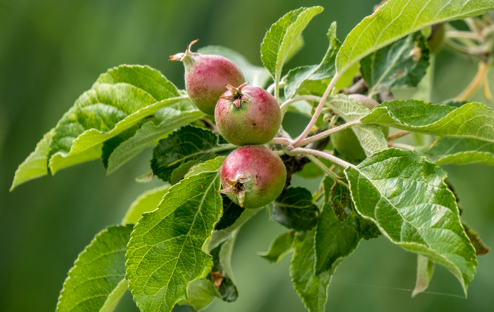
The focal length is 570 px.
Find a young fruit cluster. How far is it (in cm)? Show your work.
Pixel: (238, 126)
Opposite edges: (195, 41), (271, 200)
Apparent size = sqrt((271 - 195)^2 + (200 - 41)^2) = 176 px
Actual size: about 6.3 cm
Depth = focal length * actual size / apparent size = 570 * 6.3 / 176 = 20.4 cm
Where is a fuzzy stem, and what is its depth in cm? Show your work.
Pixel: (317, 109)
Opposite edges: (296, 145), (339, 72)
Apparent size = sqrt((339 - 296)^2 + (145 - 72)^2) = 85 px
Actual size: about 3.3 cm
Depth = focal length * actual size / apparent size = 570 * 3.3 / 85 = 22.1 cm
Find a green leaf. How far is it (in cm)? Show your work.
Pixel: (413, 208)
Opposite edges: (365, 159), (474, 274)
Apparent size = sqrt((474 - 365)^2 + (274 - 159)^2) = 158 px
Actual size: about 5.2 cm
Depth = focal length * actual size / apparent size = 570 * 5.2 / 158 = 18.8 cm
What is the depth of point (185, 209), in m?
0.21
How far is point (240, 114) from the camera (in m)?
0.20
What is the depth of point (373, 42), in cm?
21.4
